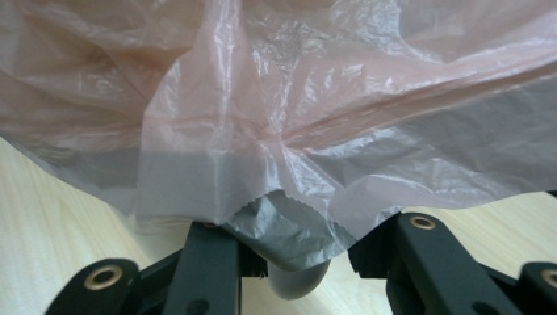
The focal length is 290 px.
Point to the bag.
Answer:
[276,118]

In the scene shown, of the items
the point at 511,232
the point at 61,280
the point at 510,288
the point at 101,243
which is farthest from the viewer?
the point at 511,232

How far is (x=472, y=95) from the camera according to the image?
74mm

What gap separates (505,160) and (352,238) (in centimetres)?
4.9

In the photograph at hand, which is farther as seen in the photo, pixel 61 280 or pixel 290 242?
pixel 61 280

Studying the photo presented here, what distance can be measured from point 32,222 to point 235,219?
31.9cm

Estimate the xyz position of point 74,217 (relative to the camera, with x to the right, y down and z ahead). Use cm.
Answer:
(-20.8, 6.2, 29.0)

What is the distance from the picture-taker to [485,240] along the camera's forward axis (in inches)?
13.64

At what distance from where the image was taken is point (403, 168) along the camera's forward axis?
0.258 ft

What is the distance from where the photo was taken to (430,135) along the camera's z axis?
77 millimetres

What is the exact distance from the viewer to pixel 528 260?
33.6 cm

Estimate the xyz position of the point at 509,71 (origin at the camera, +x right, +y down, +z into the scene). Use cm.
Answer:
(5.9, -2.2, 7.2)

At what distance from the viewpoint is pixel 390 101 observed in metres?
0.075

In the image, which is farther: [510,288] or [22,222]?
[22,222]

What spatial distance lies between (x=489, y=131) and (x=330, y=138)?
43mm

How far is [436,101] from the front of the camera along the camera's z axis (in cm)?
7.4

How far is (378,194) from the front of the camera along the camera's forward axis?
75mm

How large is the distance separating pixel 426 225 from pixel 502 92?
0.129 feet
